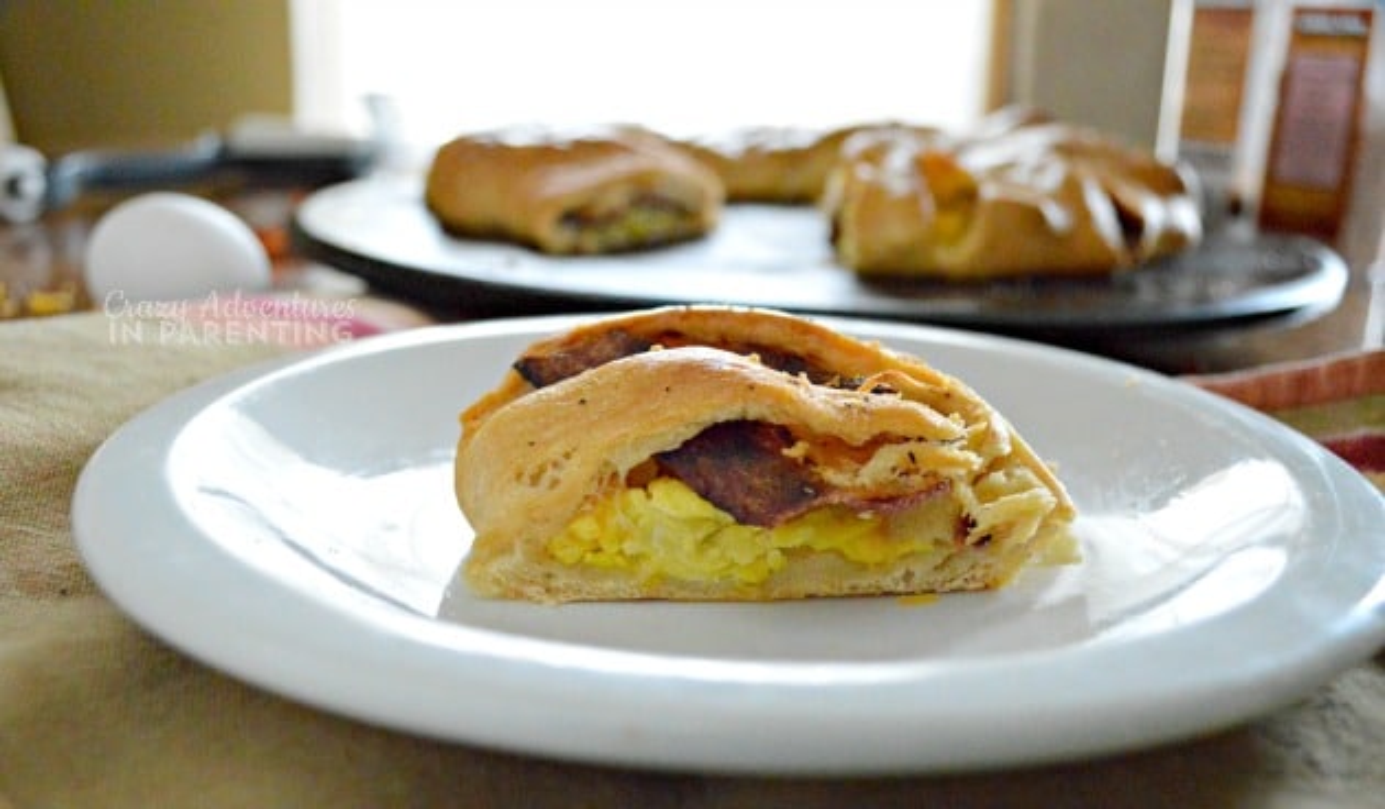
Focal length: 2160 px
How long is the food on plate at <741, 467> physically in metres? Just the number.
0.110
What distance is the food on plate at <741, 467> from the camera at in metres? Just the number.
0.390
